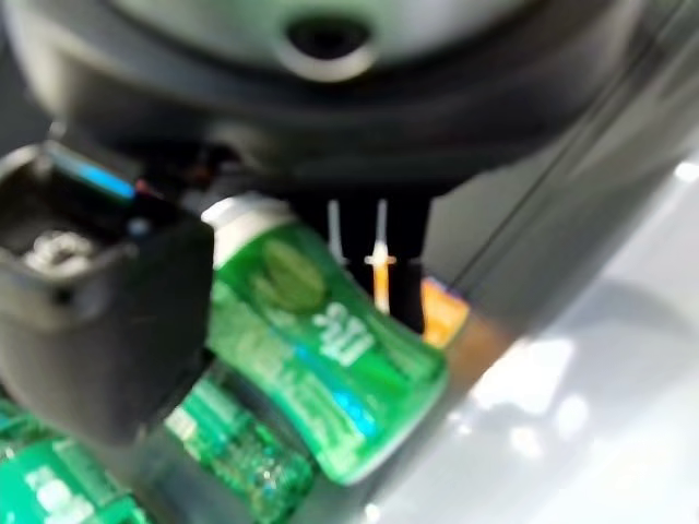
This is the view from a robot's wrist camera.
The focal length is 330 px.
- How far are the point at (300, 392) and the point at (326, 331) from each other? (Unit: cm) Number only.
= 2.0
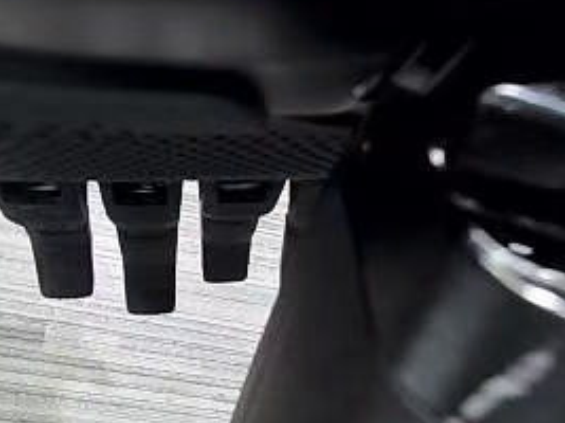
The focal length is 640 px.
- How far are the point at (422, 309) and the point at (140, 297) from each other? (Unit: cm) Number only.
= 13.1
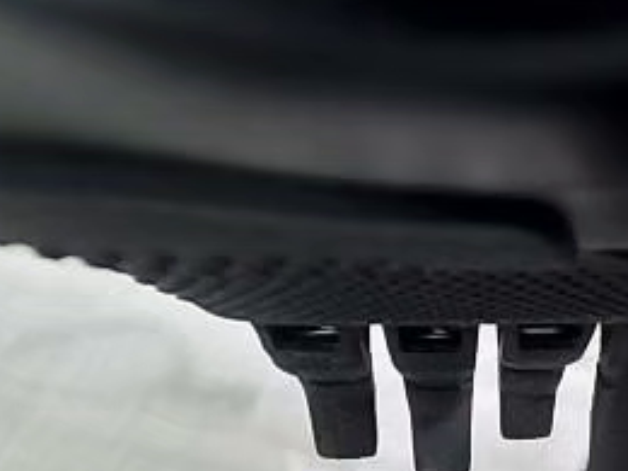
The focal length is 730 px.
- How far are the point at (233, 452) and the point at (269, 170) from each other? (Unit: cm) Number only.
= 59.2
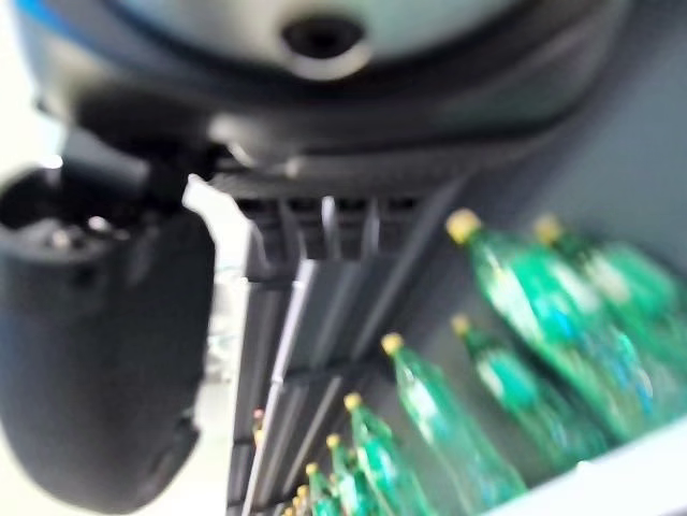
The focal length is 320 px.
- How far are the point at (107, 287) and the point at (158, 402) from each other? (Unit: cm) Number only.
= 3.7
